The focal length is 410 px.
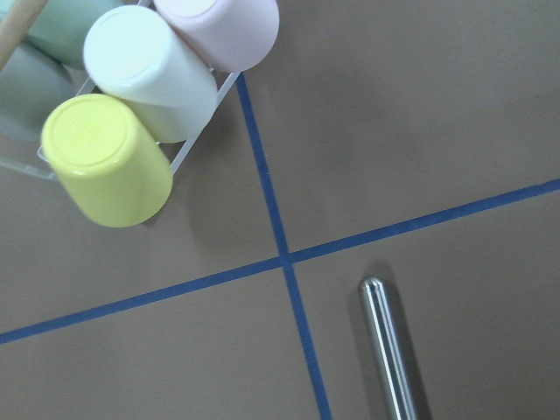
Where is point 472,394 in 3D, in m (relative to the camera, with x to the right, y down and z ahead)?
(0.164, 0.155, 0.346)

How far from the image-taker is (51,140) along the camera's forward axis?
249 millimetres

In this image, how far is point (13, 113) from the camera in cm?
28.6

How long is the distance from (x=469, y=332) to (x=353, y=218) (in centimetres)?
13.9

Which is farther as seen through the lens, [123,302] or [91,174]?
[123,302]

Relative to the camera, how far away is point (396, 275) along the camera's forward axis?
14.38 inches

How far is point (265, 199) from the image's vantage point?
38.7cm

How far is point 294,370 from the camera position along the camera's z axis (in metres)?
0.367

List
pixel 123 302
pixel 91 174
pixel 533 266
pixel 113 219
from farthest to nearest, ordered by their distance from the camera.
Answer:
1. pixel 123 302
2. pixel 533 266
3. pixel 113 219
4. pixel 91 174

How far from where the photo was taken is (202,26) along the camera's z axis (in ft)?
0.852

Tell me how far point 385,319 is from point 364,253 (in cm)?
6.1

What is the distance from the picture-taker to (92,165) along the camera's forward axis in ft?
0.814

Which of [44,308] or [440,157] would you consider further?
[44,308]

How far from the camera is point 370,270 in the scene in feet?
1.209

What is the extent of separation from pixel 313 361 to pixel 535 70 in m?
0.333

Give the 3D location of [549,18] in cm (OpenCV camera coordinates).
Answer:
(24.9, -17.9, 37.3)

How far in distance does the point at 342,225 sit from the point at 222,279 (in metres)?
0.123

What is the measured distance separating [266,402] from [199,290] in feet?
0.386

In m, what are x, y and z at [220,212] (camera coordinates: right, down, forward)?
(-0.057, 0.000, 0.391)

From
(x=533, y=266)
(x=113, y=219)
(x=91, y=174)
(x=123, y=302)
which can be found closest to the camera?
(x=91, y=174)

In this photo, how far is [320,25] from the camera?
0.399 m

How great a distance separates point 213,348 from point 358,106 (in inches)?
10.44
